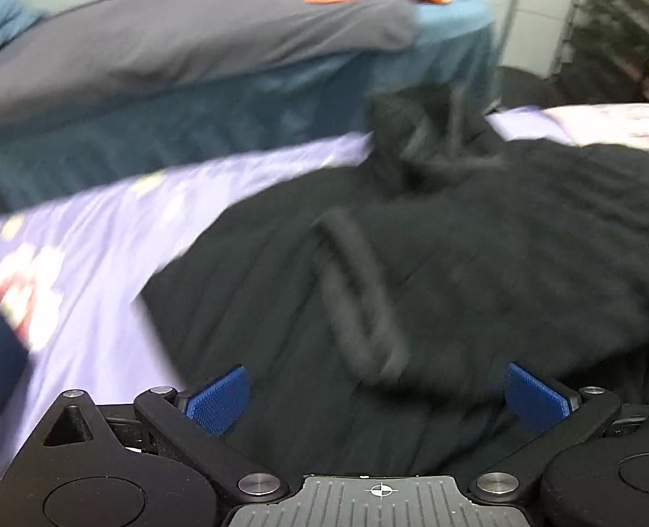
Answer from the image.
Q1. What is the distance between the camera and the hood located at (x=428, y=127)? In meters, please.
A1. About 0.358 meters.

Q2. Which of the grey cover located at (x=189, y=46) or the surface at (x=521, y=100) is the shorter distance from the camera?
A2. Looks like the grey cover located at (x=189, y=46).

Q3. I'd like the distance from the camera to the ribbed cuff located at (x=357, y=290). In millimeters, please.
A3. I'd say 247 millimeters.

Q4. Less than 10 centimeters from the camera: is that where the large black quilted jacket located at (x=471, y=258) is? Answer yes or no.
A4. No

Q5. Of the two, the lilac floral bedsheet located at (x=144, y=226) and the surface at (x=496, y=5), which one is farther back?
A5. The surface at (x=496, y=5).

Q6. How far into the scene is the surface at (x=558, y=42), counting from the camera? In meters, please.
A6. The surface at (x=558, y=42) sits about 1.121 meters away.

